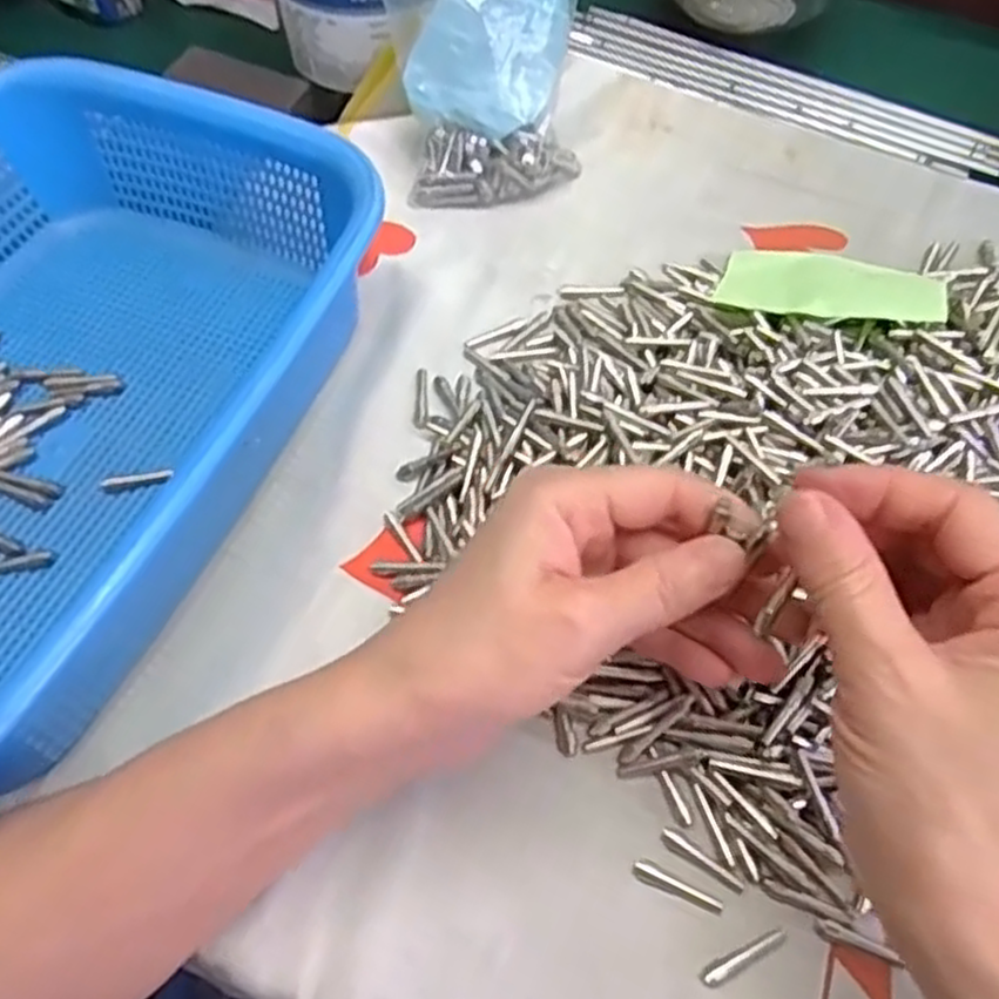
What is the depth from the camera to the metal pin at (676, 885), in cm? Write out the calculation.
Edges: (632, 865), (721, 913)
Real size across the line of sight ≈ 3.2 cm
Apparent size = √((721 - 632)² + (913 - 865)²) = 101 px
Focal length ≈ 890 px
Depth = focal length · real size / apparent size = 890 · 3.2 / 101 = 28.2 cm
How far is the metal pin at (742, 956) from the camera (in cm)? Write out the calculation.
Edges: (702, 984), (784, 930)
Real size across the line of sight ≈ 3.0 cm
Apparent size = √((784 - 702)² + (984 - 930)²) = 98 px
Depth = focal length · real size / apparent size = 890 · 3.0 / 98 = 27.2 cm
